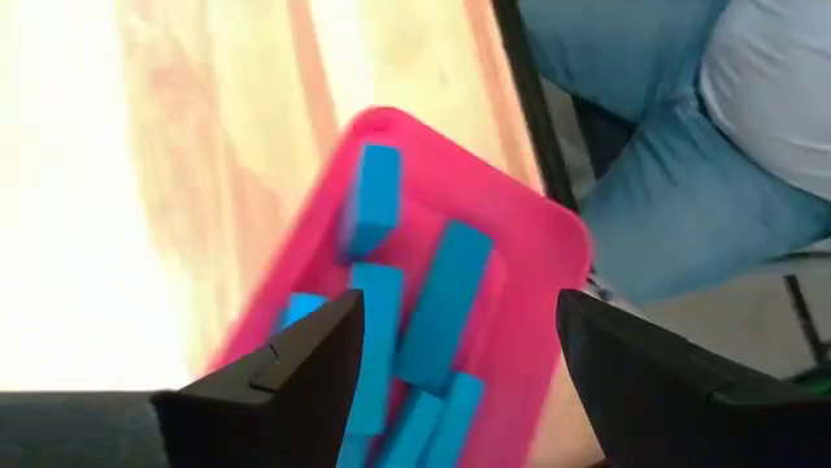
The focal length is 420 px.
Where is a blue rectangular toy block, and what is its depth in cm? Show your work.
Position in the image: (405, 443)
Endpoints: (395, 426), (428, 441)
Apparent span = √((428 − 395)² + (441 − 426)²) = 36 px
Actual span ≈ 1.7 cm
Distance = focal length × actual span ÷ apparent span = 420 × 1.7 ÷ 36 = 19.8 cm
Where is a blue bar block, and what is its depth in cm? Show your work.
Position in the image: (377, 278)
Endpoints: (373, 435), (377, 266)
Apparent span = √((377 − 373)² + (435 − 266)²) = 169 px
Actual span ≈ 7.3 cm
Distance = focal length × actual span ÷ apparent span = 420 × 7.3 ÷ 169 = 18.1 cm
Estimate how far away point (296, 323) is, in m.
0.084
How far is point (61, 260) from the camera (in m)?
0.189
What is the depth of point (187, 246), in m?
0.206
